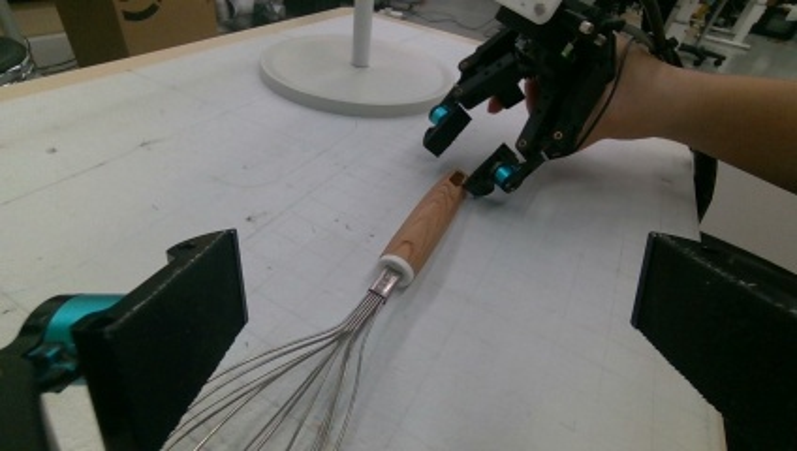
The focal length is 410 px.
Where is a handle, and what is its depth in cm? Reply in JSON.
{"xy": [410, 247], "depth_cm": 21.7}
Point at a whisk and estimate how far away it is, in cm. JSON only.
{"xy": [275, 403], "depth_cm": 16.4}
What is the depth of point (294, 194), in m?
0.271
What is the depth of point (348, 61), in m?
0.451
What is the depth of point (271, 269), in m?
0.219
